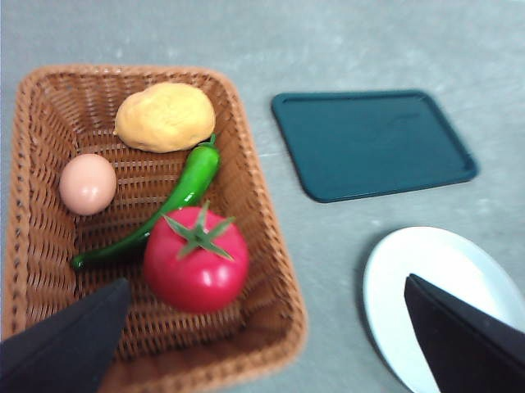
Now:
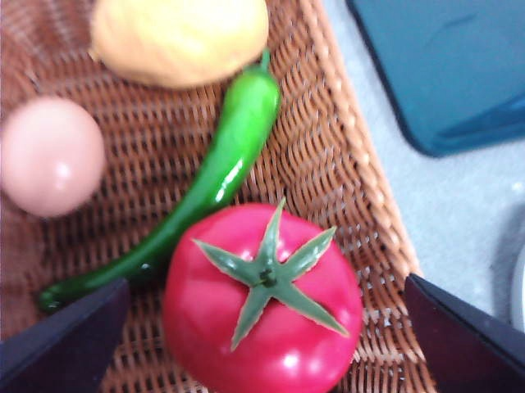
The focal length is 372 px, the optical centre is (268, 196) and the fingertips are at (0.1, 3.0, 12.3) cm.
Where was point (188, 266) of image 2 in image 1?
[159, 232]
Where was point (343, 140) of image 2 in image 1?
[250, 182]
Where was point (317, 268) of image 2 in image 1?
[225, 237]
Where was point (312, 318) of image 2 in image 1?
[218, 254]
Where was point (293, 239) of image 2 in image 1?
[213, 222]
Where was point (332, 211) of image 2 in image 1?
[245, 222]
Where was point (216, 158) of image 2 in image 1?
[179, 189]
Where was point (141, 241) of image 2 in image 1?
[132, 232]
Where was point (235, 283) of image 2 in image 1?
[181, 238]
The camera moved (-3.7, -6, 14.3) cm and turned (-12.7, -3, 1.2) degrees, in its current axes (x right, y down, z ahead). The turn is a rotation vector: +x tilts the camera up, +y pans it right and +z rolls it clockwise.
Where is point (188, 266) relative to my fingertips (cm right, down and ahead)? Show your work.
In image 1: (159, 232)
Lens distortion: small
With the camera's turn undone = (159, 232) rotated by (12.7, 3, -1.2) degrees = (180, 151)
Disparity in y = 151 - 266 = -115 px
Pixels from centre = 151 - 196 = -45 px
Depth = (focal length * move down - pixels from centre * move ahead) / disparity = (372 * (-6) - (-45) * 14.3) / (-115) = (-2232 - (-643.5)) / (-115) = -1588.5 / (-115) = 13.8 cm
Right of the camera = (x - centre x) * depth / focal length = (188 - 268) * 13.8 / 372 = -3.0 cm
Down from the camera = (y - centre y) * depth / focal length = (266 - 196) * 13.8 / 372 = 2.6 cm
Offset = (right, down, depth) - fingertips = (-3.0, 2.6, 13.8) - (0.1, 3.0, 12.3) = (-3.1, -0.4, 1.5) cm
If I closed now, would that point be between the fingertips? no
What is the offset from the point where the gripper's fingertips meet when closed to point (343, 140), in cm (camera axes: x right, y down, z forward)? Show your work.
In image 1: (250, 182)
Lens distortion: small
With the camera's turn undone = (250, 182) rotated by (12.7, 3, -1.2) degrees = (268, 98)
Disparity in x = 268 - 343 = -75 px
Pixels from centre = 268 - 268 = 0 px
Depth = (focal length * move right - pixels from centre * move ahead) / disparity = (372 * (-3.7) - 0 * 14.3) / (-75) = (-1376.4 - 0) / (-75) = -1376.4 / (-75) = 18.4 cm
Right of the camera = (x - centre x) * depth / focal length = (343 - 268) * 18.4 / 372 = 3.7 cm
Down from the camera = (y - centre y) * depth / focal length = (140 - 196) * 18.4 / 372 = -2.8 cm
Offset = (right, down, depth) - fingertips = (3.7, -2.8, 18.4) - (0.1, 3.0, 12.3) = (3.6, -5.8, 6.1) cm
If I closed now, would that point be between the fingertips? no
